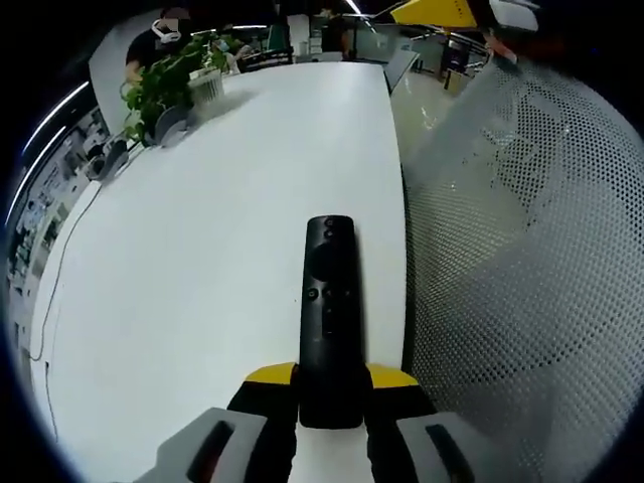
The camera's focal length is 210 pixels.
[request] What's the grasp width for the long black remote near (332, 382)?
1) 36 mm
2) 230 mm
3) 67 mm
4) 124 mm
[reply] 1
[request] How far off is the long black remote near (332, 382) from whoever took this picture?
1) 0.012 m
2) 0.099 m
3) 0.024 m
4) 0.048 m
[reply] 2
